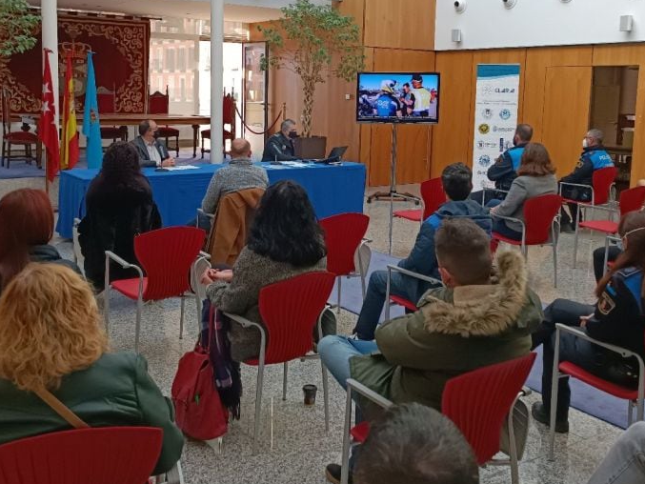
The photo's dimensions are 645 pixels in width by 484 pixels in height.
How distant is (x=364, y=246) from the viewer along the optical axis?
451 centimetres

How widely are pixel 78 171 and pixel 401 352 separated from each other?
5.51 m

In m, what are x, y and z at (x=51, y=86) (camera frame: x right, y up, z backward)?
(-3.09, 1.78, -8.41)

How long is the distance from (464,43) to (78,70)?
25.7ft

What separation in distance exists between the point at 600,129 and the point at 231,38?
8.56m

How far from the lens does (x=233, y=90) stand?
56.8ft

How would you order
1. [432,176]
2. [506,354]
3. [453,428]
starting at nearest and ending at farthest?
[453,428], [506,354], [432,176]

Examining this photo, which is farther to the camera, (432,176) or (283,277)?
(432,176)

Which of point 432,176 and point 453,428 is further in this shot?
point 432,176

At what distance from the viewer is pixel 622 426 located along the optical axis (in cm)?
366

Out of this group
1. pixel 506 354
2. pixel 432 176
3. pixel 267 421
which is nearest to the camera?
pixel 506 354

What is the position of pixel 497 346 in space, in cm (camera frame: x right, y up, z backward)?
(56, -33, -239)

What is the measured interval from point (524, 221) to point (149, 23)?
11.8m

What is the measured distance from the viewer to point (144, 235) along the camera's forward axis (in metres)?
4.14

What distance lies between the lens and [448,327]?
229 cm

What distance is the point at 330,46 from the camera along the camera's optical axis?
39.2ft

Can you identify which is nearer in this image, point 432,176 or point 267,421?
point 267,421

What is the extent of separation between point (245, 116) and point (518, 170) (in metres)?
9.94

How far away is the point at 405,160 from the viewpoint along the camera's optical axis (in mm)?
12950

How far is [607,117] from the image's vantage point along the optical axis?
1164 cm

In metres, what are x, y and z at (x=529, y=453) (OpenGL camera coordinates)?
(0.92, -0.94, -3.37)

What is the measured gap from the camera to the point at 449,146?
12.9 metres

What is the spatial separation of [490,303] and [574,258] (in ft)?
17.1
